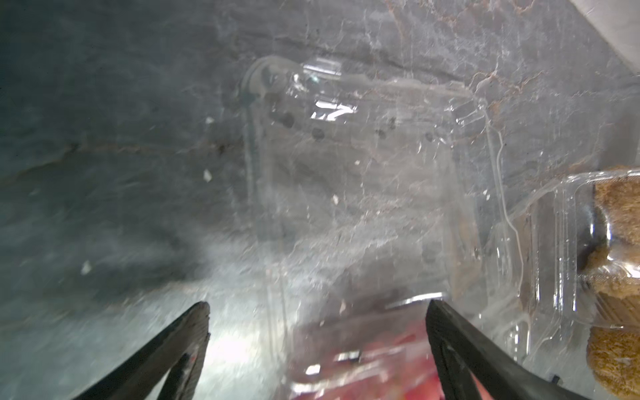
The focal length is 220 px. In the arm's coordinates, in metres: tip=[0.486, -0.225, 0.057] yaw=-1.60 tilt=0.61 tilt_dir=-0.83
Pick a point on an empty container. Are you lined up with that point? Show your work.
Empty container: pixel (364, 173)
Where the gripper would land, going straight down: (288, 280)
Offset right in the image ≈ 0.050 m
Offset up in the image ≈ 0.058 m
Image right, in the arm's axes = (cos(yaw), sin(yaw)) = (cos(-1.60), sin(-1.60)) = (-0.029, -1.000)
Image up, in the arm's axes = (-sin(yaw), cos(yaw)) = (1.000, -0.029)
Move = offset right × image right + offset up × image up = 0.050 × (-0.029, -1.000) + 0.058 × (1.000, -0.029) = (0.057, -0.052) m
Goal = tip + move = (0.486, -0.225) + (0.057, -0.052) = (0.543, -0.277) m
Length of the move = √(0.057² + (-0.052)²) = 0.077 m
Lined up (within 0.02 m)? 0.077 ≥ 0.02, so no
